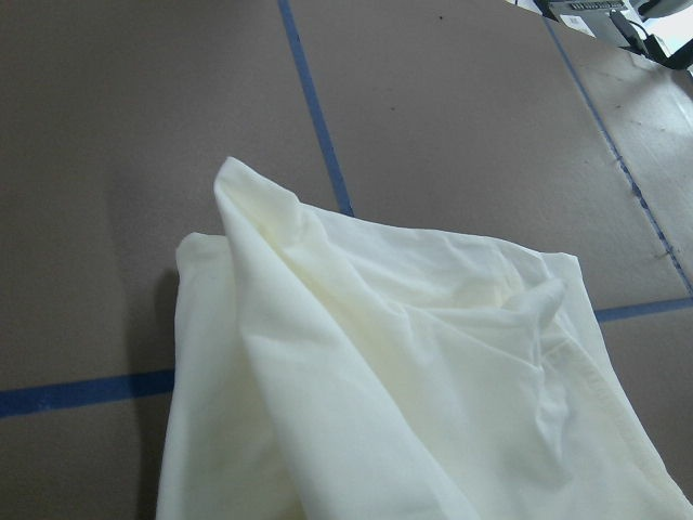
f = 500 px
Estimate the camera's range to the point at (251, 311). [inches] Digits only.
7.4

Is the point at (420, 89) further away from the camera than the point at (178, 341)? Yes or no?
Yes.

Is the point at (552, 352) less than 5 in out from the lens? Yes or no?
No.

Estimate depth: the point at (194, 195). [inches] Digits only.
10.4

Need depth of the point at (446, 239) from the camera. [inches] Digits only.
12.7

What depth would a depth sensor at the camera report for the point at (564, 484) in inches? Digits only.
11.5

